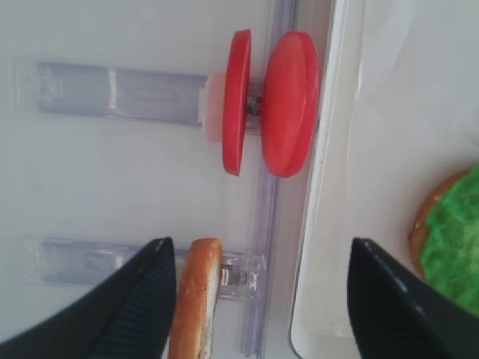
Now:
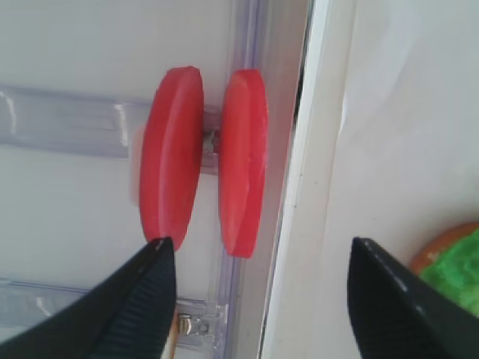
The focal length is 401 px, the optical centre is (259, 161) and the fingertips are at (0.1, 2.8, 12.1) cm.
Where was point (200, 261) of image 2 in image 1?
[241, 216]
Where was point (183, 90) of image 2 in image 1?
[248, 47]
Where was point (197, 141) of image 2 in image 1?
[246, 99]
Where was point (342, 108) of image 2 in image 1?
[358, 76]
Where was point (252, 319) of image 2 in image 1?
[285, 268]
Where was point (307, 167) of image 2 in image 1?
[332, 127]
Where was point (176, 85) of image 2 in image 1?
[246, 42]
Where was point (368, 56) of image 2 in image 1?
[377, 35]
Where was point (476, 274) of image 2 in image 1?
[474, 209]
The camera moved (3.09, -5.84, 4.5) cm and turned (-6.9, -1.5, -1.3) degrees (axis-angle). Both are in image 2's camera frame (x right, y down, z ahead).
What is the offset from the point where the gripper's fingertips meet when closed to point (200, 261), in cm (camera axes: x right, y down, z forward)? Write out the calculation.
Same point in image 1: (241, 216)
Lens distortion: small
With the camera's turn undone = (241, 216) rotated by (6.9, 1.5, 1.3) degrees = (251, 167)
Shift in y = 167 - 261 = -94 px
Pixels from centre = 167 - 161 = 6 px
Depth = (focal length × move down - pixels from centre × move ahead) / shift = (401 × (-5.84) - 6 × 4.5) / (-94) = (-2341.84 - 27) / (-94) = -2368.84 / (-94) = 25.2 cm
Right of the camera = (x - centre x) × depth / focal length = (200 - 259) × 25.2 / 401 = -3.7 cm
Down from the camera = (y - centre y) × depth / focal length = (261 - 161) × 25.2 / 401 = 6.3 cm
From the fingertips = (right, down, depth) - fingertips = (-3.7, 6.3, 25.2) - (0.1, 2.8, 12.1) = (-3.8, 3.5, 13.1) cm
Between the fingers? no
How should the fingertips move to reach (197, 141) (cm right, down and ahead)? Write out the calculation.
Same point in image 1: (246, 99)
Lens distortion: small
With the camera's turn undone = (246, 99) rotated by (6.9, 1.5, 1.3) degrees = (258, 48)
Shift in y = 48 - 141 = -93 px
Pixels from centre = 48 - 161 = -113 px
Depth = (focal length × move down - pixels from centre × move ahead) / shift = (401 × (-5.84) - (-113) × 4.5) / (-93) = (-2341.84 - (-508.5)) / (-93) = -1833.34 / (-93) = 19.7 cm
Right of the camera = (x - centre x) × depth / focal length = (197 - 259) × 19.7 / 401 = -3.0 cm
Down from the camera = (y - centre y) × depth / focal length = (141 - 161) × 19.7 / 401 = -1.0 cm
From the fingertips = (right, down, depth) - fingertips = (-3.0, -1.0, 19.7) - (0.1, 2.8, 12.1) = (-3.1, -3.8, 7.6) cm
Between the fingers? no
